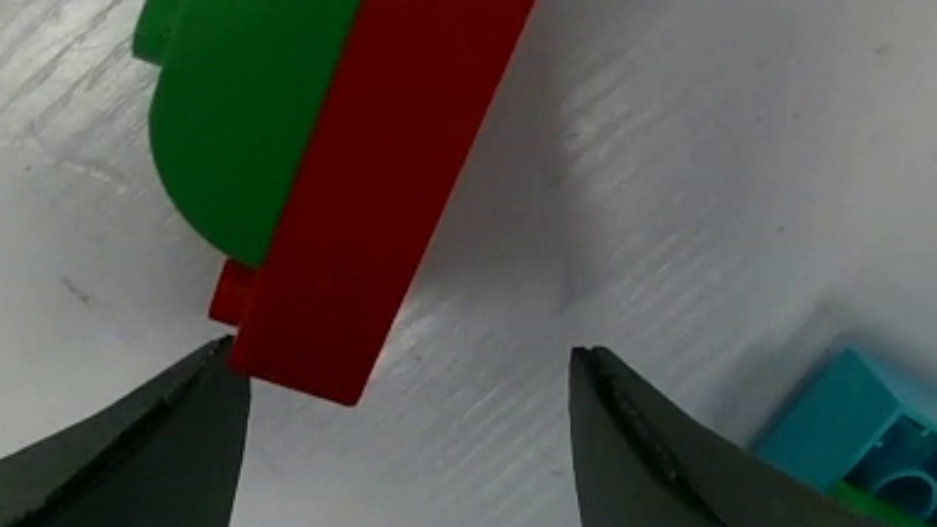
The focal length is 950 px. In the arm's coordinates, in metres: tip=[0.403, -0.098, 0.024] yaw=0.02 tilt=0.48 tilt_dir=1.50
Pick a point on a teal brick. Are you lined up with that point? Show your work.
Teal brick: pixel (884, 443)
Where the gripper would land: (405, 314)
Error right in the picture ≈ 0.081 m
Error up in the picture ≈ -0.018 m
Picture right, in the arm's axes = (cos(yaw), sin(yaw)) = (cos(0.02), sin(0.02)) = (1.000, 0.020)
Picture up, in the arm's axes = (-sin(yaw), cos(yaw)) = (-0.020, 1.000)
Move = error right · picture right + error up · picture up = 0.081 · (1.000, 0.020) + (-0.018) · (-0.020, 1.000) = (0.081, -0.016) m
Goal = tip + move = (0.403, -0.098) + (0.081, -0.016) = (0.484, -0.114) m
Distance to move = √(0.081² + (-0.016)²) = 0.083 m
Lined up (within 0.02 m)? 0.083 ≥ 0.02, so no
